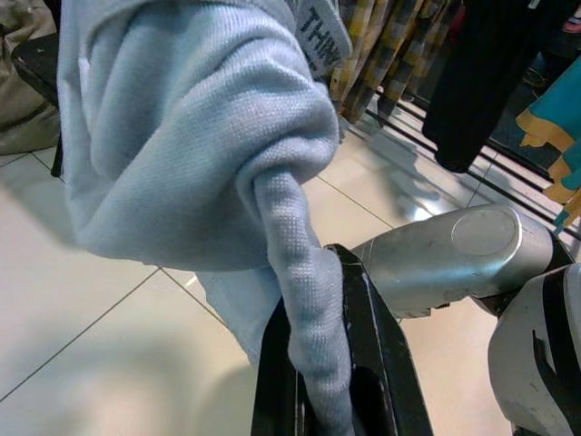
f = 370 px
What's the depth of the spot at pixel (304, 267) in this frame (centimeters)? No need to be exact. 6 centimeters or so.
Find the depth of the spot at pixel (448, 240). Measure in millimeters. 330 millimeters.
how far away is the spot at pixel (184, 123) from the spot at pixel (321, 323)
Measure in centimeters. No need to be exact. Around 5 centimeters, point to point.
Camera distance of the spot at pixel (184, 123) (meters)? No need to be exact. Maybe 0.08 meters.
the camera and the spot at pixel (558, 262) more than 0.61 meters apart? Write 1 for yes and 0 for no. 0
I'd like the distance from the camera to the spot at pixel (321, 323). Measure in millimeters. It's about 62 millimeters away.
